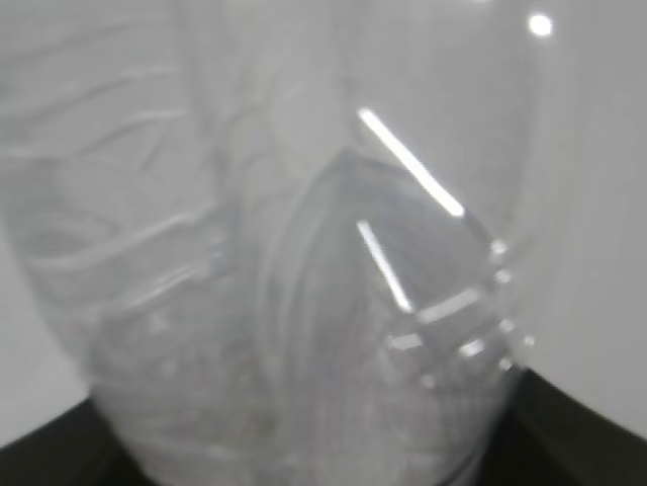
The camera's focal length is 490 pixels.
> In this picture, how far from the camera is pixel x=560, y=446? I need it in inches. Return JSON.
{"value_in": 3}
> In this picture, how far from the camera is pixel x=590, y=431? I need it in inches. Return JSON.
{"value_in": 3}
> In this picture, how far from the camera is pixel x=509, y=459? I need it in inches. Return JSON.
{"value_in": 3}
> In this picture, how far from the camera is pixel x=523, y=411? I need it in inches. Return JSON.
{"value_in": 3}
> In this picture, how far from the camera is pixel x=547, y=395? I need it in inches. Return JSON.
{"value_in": 3}
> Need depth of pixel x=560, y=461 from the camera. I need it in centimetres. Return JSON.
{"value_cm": 6}
